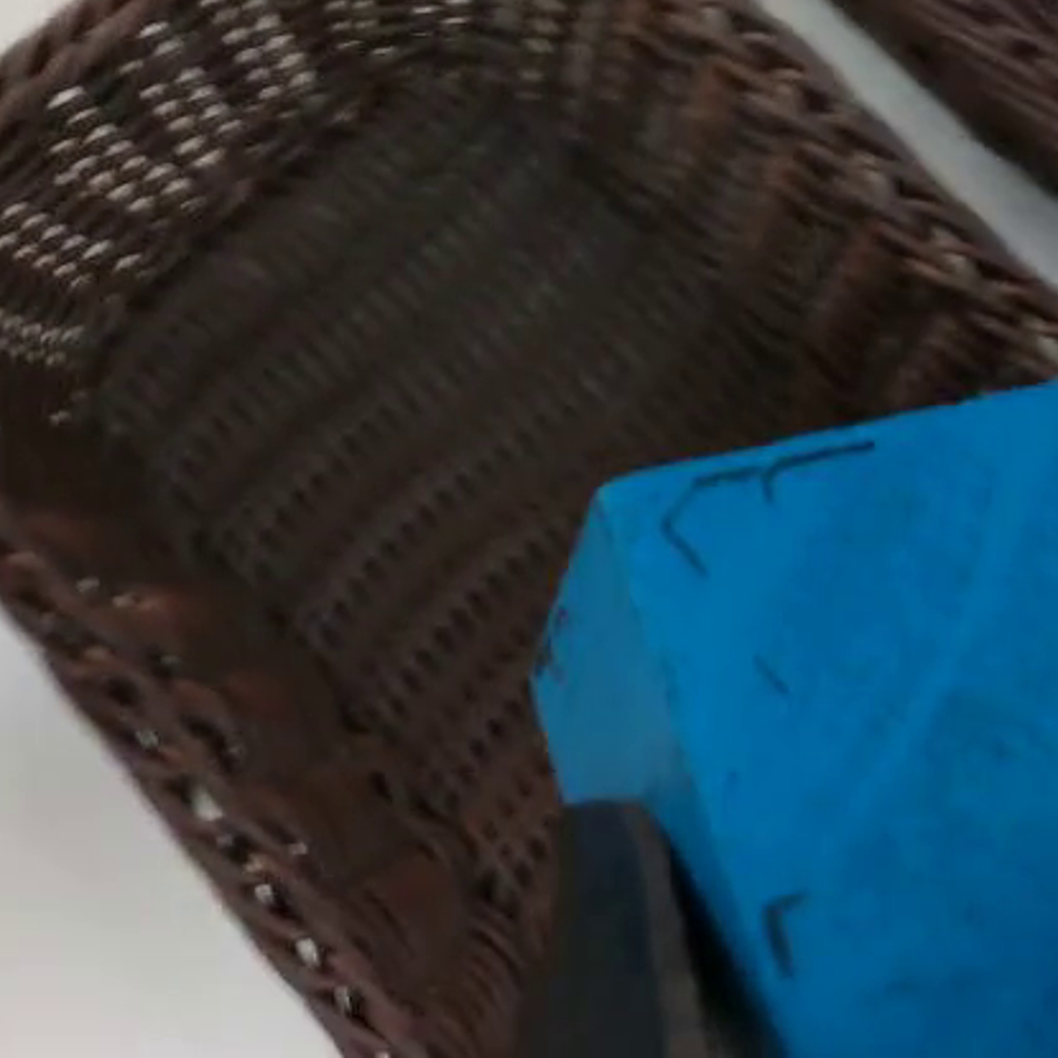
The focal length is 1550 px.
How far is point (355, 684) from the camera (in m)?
0.336
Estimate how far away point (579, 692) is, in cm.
12.7
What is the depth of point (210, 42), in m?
0.336
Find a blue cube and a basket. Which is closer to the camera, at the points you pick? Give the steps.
Blue cube: pixel (911, 664), depth ~ 10.6 cm
Basket: pixel (416, 205), depth ~ 35.9 cm
Depths: 10.6 < 35.9
Closer to the camera: blue cube
